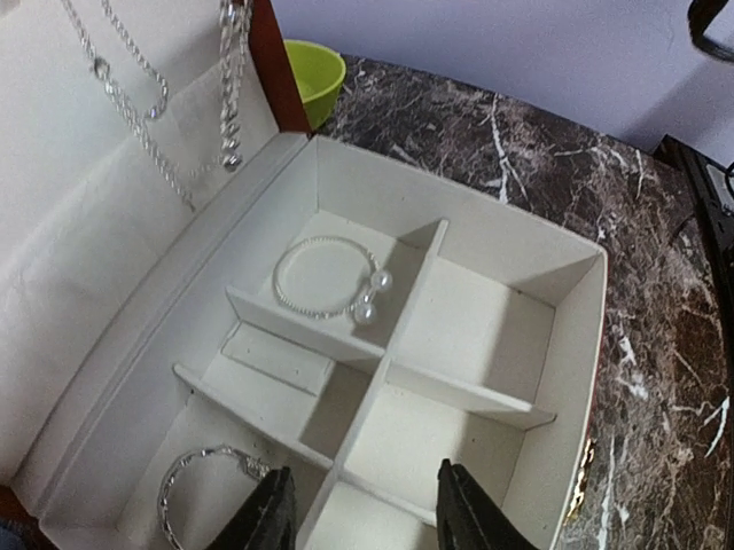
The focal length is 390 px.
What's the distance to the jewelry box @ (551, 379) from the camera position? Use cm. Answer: 18.0 centimeters from the camera.
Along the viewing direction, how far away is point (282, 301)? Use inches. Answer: Maybe 8.3 inches.
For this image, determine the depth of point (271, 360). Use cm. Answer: Maybe 18.8 centimeters.
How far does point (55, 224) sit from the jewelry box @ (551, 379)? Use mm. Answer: It comes to 227 millimeters.
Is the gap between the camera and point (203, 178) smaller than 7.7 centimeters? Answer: No
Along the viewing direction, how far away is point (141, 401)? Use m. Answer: Approximately 0.141 meters.
